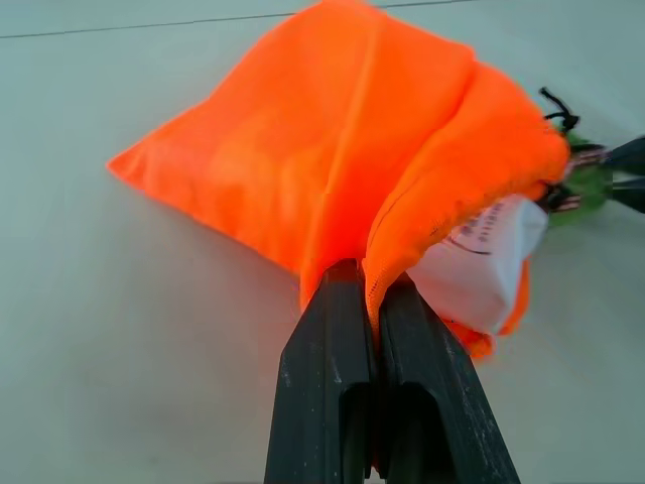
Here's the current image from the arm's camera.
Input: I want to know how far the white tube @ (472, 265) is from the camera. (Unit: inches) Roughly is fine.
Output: 4
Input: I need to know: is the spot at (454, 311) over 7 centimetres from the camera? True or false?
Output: true
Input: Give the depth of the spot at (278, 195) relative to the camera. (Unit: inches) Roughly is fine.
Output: 5
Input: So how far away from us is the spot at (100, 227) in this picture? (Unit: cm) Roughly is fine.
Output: 14
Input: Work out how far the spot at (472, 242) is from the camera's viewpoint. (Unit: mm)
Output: 100
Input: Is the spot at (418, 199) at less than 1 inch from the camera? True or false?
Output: false
